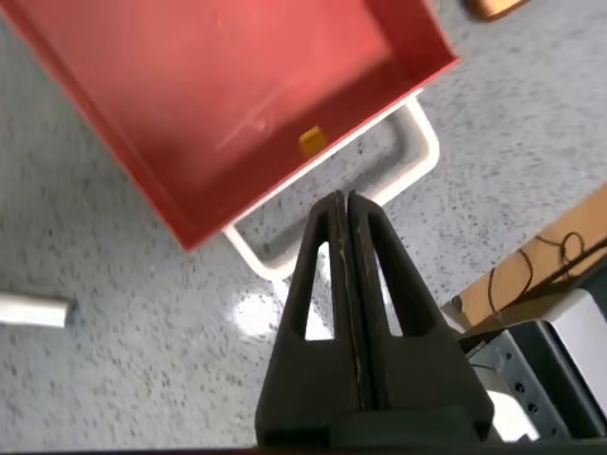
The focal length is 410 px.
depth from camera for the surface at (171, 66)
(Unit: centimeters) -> 25.8
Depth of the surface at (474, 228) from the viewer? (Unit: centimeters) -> 32.1
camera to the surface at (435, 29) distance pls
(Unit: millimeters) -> 235
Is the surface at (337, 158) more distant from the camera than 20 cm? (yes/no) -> yes
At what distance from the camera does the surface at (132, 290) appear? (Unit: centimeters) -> 26.8
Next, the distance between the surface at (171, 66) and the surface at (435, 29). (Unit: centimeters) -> 16.3
